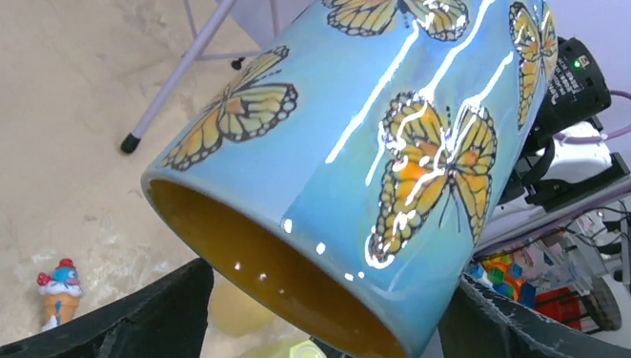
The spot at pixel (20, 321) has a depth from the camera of 43.0 cm.
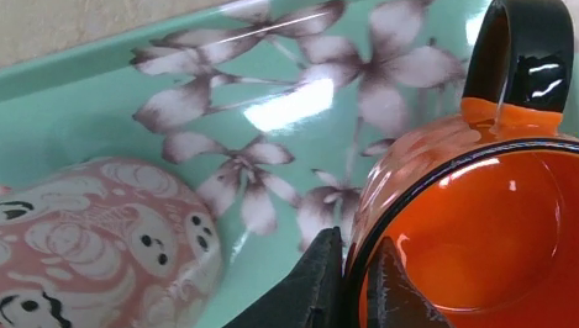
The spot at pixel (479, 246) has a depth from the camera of 16.2 cm.
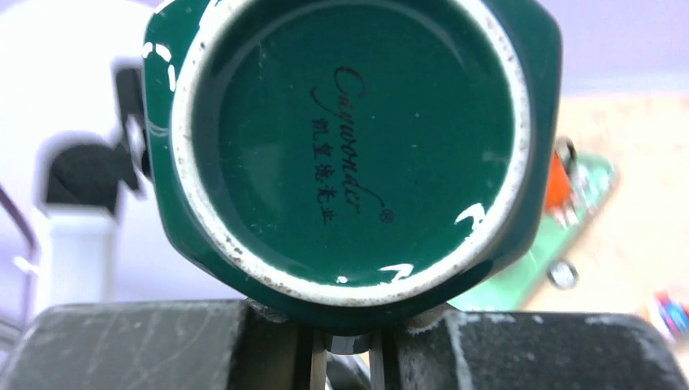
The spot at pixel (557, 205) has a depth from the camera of 58.5 cm.
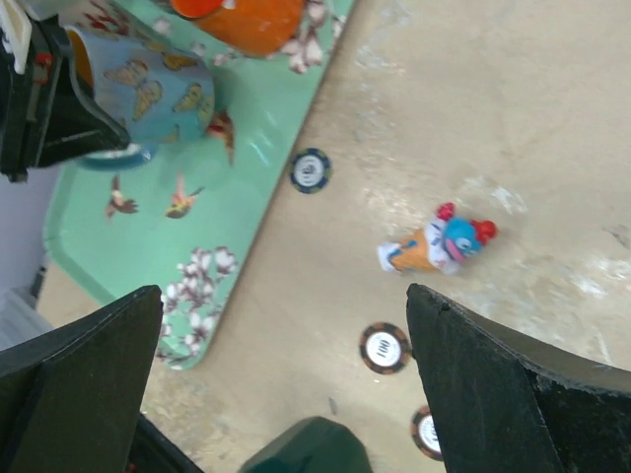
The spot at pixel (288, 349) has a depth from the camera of 37.7 cm.
